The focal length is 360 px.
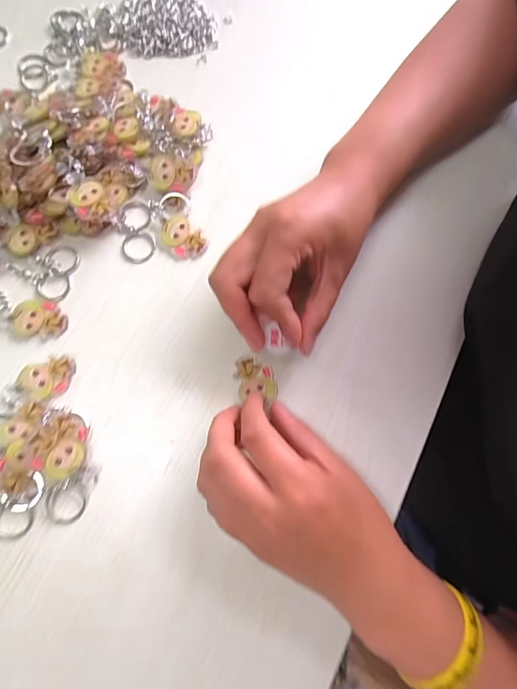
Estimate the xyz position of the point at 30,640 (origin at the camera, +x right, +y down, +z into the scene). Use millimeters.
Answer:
(-142, 184, 225)

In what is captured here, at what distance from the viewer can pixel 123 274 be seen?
0.281 m

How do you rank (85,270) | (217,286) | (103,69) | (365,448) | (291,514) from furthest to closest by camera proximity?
(103,69) → (85,270) → (365,448) → (217,286) → (291,514)

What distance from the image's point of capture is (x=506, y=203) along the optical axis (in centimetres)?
29.8

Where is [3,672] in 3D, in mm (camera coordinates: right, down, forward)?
(-156, 200, 221)

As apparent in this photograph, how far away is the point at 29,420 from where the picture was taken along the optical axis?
0.818 feet

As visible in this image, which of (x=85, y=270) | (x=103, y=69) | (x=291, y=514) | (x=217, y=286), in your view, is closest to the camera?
(x=291, y=514)

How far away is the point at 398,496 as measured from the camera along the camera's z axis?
24.6 centimetres

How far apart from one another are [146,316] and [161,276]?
0.034m

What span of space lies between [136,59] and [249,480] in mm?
373

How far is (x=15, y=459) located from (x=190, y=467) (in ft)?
0.379

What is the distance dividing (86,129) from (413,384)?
317 mm

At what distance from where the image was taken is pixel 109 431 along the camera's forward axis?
25.5 cm

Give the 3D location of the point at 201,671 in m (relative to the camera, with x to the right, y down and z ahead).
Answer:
(-0.036, 0.203, 0.226)

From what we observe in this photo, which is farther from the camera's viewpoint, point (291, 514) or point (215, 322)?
point (215, 322)

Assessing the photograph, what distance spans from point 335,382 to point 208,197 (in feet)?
0.583

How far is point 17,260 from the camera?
0.911 ft

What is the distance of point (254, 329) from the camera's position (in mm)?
233

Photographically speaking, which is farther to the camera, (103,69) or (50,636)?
(103,69)

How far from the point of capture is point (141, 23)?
1.064 feet

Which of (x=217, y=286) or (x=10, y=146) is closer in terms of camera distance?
(x=217, y=286)

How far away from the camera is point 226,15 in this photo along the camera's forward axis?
0.336 meters

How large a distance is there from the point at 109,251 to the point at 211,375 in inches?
5.01
